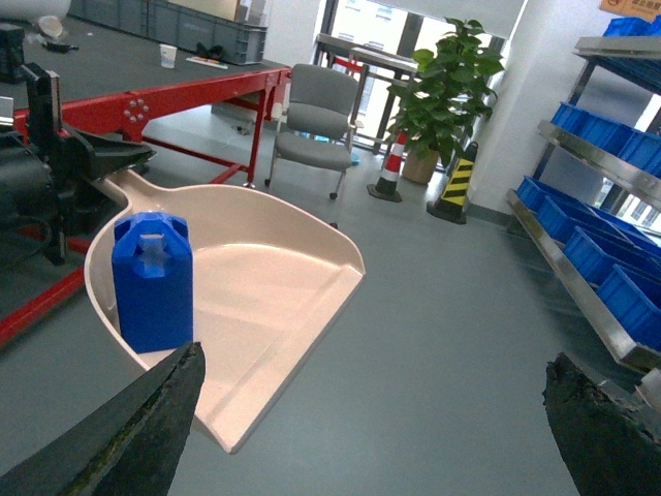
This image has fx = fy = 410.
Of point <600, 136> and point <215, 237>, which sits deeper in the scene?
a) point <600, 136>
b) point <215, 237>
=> a
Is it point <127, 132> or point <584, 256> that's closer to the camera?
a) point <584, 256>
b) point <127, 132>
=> b
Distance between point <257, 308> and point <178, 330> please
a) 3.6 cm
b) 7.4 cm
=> b
